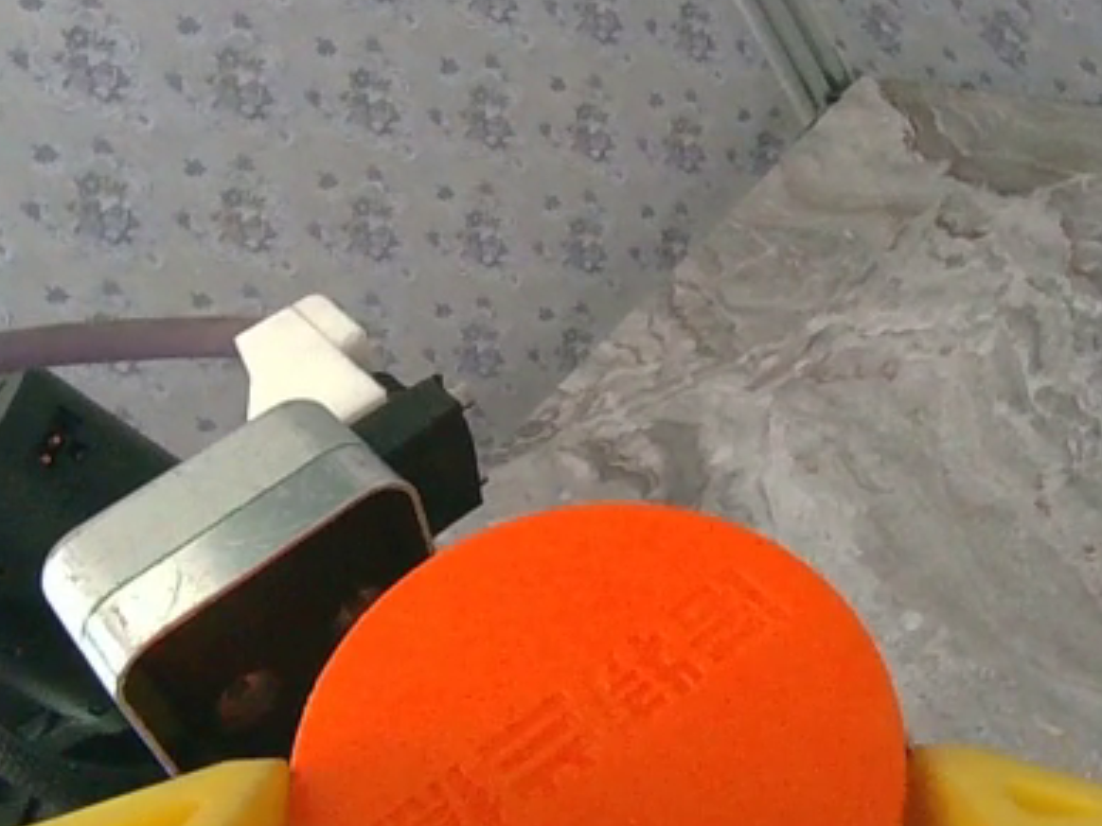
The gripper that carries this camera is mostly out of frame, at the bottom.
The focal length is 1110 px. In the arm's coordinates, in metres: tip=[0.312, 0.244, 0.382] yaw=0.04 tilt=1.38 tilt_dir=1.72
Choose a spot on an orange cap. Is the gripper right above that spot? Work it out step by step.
Orange cap: pixel (600, 756)
Spot straight below the gripper: (601, 807)
Error right in the picture ~ 0.005 m
Error up in the picture ~ -0.001 m
Picture right, in the arm's axes = (cos(yaw), sin(yaw)) = (cos(0.04), sin(0.04)) = (0.999, 0.040)
Picture up, in the arm's axes = (-sin(yaw), cos(yaw)) = (-0.040, 0.999)
Move = error right * picture right + error up * picture up = 0.005 * (0.999, 0.040) + (-0.001) * (-0.040, 0.999) = (0.005, -0.001) m
Goal = tip + move = (0.312, 0.244) + (0.005, -0.001) = (0.317, 0.243) m
Length of the move = sqrt(0.005**2 + (-0.001)**2) = 0.005 m
Lined up (within 0.02 m)? 0.005 < 0.02, so yes
